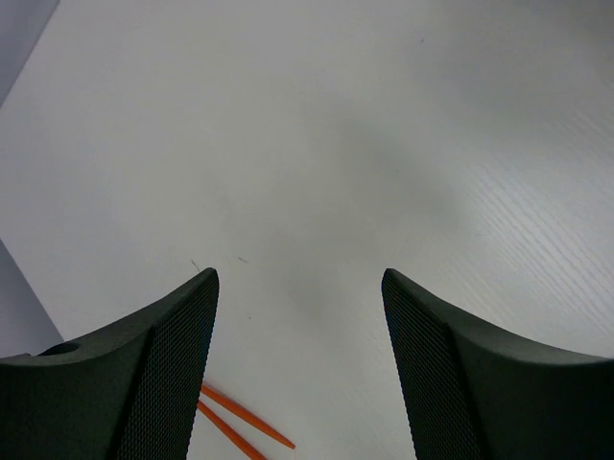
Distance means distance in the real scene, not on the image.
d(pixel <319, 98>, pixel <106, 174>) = 255 mm
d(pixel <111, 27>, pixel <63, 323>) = 345 mm
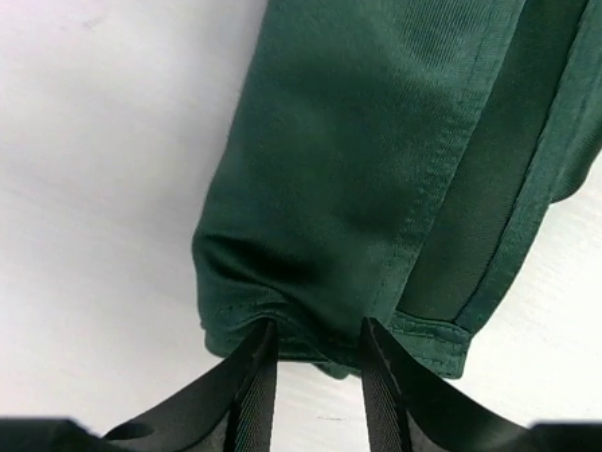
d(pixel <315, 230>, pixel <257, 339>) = 36 mm
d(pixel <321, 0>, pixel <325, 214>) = 52 mm
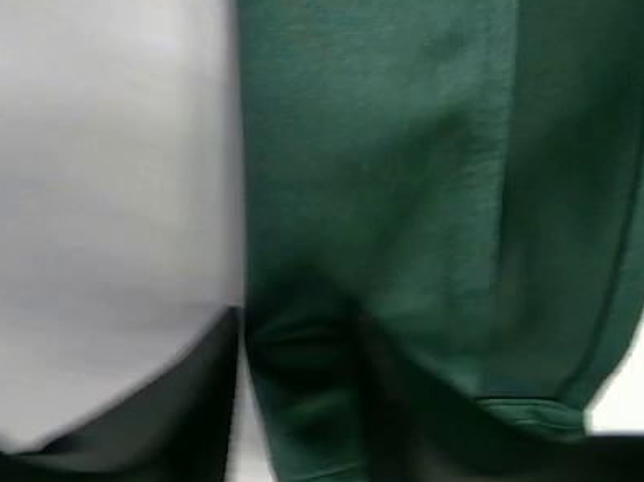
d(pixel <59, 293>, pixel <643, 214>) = 136 mm
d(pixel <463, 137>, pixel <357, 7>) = 35 mm
